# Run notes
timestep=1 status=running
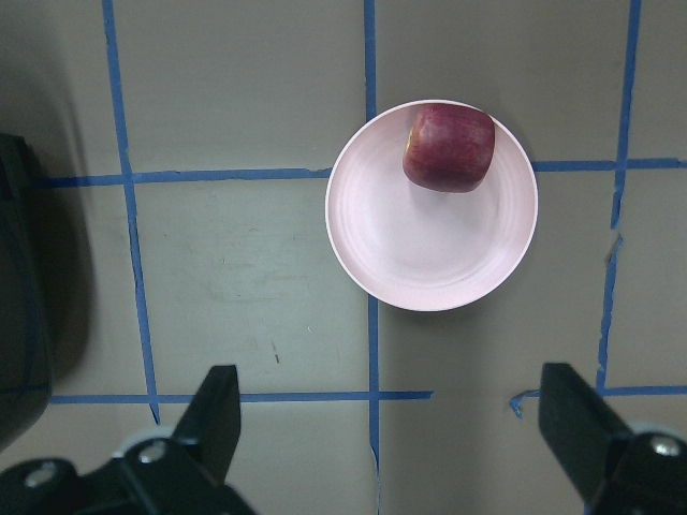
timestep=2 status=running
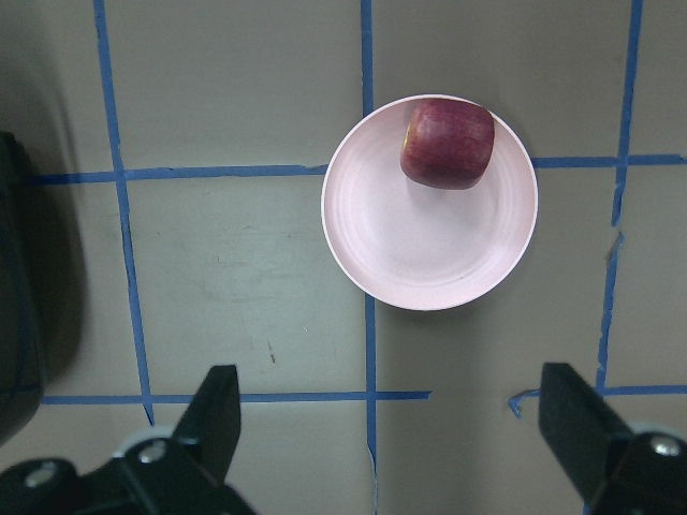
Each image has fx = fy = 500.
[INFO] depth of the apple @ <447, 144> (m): 0.394
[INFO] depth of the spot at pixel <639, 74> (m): 0.458
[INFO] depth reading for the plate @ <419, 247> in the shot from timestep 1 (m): 0.497
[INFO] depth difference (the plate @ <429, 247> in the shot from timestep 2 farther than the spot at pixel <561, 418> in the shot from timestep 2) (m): 0.359
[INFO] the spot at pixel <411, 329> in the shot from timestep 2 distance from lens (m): 0.515
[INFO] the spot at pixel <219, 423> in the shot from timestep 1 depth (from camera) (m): 0.123
